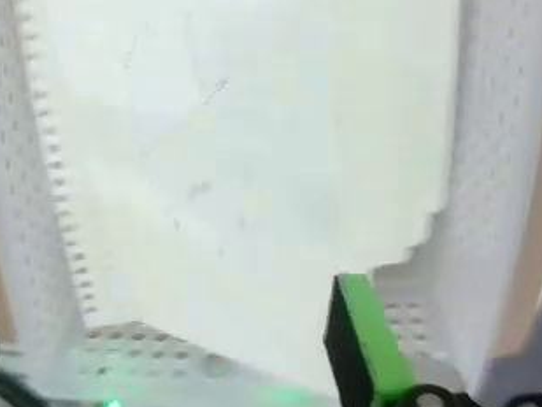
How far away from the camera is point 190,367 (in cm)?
30.5

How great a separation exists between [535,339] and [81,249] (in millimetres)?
1510

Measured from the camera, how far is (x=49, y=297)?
0.293 metres

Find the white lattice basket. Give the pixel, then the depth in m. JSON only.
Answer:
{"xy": [514, 64], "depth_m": 0.229}

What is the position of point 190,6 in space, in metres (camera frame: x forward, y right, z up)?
(0.255, -0.033, 0.082)

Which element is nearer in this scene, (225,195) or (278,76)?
(278,76)

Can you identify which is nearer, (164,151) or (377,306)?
(377,306)

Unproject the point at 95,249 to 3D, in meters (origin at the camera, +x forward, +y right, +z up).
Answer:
(0.299, -0.084, -0.023)

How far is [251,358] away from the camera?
31.4cm

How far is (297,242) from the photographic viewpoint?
1.060 feet

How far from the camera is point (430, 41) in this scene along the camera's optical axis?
0.278m

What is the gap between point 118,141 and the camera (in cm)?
27.4

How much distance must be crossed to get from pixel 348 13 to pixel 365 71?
0.028 m

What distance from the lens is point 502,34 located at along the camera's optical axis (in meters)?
0.239

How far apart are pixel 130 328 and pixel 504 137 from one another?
8.09 inches

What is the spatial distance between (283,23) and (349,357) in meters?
0.183

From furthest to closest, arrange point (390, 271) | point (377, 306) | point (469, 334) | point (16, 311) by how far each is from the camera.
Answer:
point (390, 271) → point (469, 334) → point (16, 311) → point (377, 306)

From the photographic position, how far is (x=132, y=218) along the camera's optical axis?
0.296 meters
